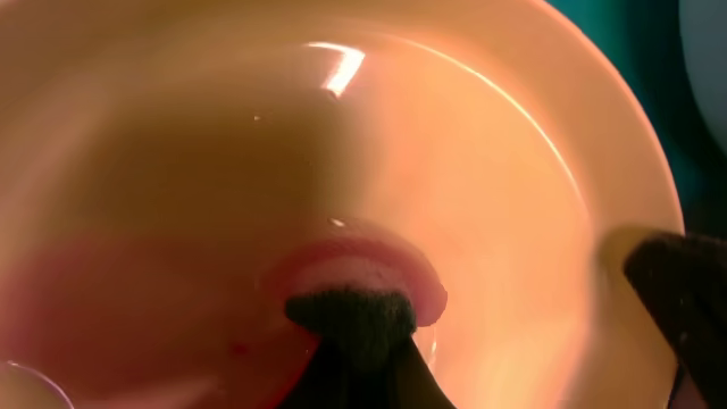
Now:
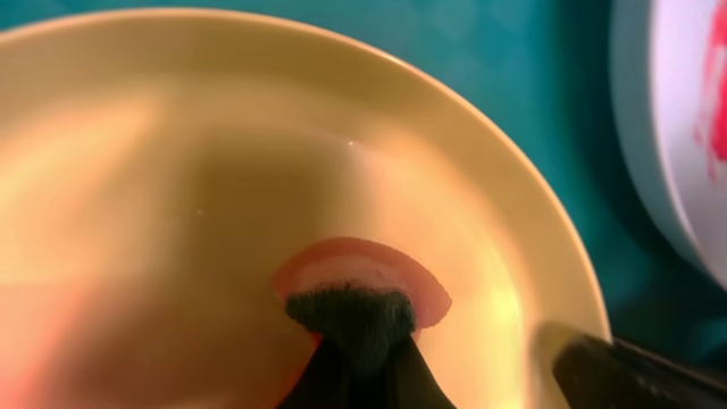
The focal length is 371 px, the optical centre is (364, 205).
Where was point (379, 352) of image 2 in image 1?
on the gripper
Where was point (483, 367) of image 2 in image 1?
[527, 261]
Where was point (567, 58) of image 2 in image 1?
out of view
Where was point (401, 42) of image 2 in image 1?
out of view
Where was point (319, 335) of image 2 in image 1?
on the gripper
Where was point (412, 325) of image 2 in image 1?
on the gripper
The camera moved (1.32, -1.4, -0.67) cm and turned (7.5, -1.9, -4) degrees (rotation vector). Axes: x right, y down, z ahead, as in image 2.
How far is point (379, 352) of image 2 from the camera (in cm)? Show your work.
In image 1: it moves with the camera, so can't triangulate
Depth by eye ≈ 7.4 cm
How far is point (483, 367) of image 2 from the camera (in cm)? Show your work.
In image 1: (527, 261)
Lens distortion: small
With the camera's turn undone = (527, 261) rotated by (-7.5, 1.9, 4) degrees = (541, 326)
Disparity in x = 541 - 483 = 58 px
Pixels from centre = 541 - 364 = 177 px
Depth = (focal length · move right - pixels from centre · move ahead) / disparity = (371 · 1.32 - 177 · (-0.67)) / 58 = (489.72 - (-118.59)) / 58 = 608.31 / 58 = 10.5 cm
